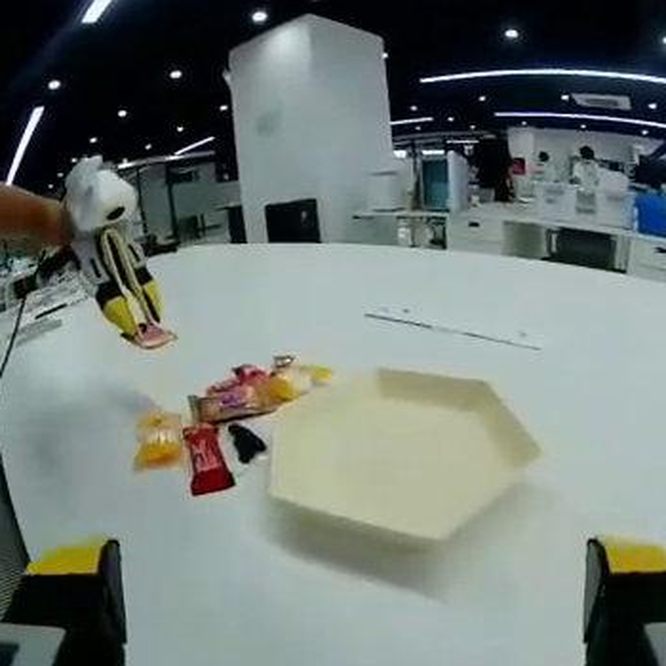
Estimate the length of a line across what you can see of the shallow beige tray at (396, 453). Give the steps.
Actual span ≈ 19.7 cm
Opposite edges: (275, 439), (521, 471)
Apparent span = √((521 − 275)² + (471 − 439)²) = 248 px
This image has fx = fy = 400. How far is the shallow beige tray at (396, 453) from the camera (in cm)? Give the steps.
Depth = focal length × actual span ÷ apparent span = 400 × 19.7 ÷ 248 = 31.8 cm
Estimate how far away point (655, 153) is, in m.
4.465
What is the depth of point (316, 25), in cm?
233.3
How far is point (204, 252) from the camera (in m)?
1.667
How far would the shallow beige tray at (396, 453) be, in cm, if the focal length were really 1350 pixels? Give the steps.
Depth = focal length × actual span ÷ apparent span = 1350 × 19.7 ÷ 248 = 107.2 cm
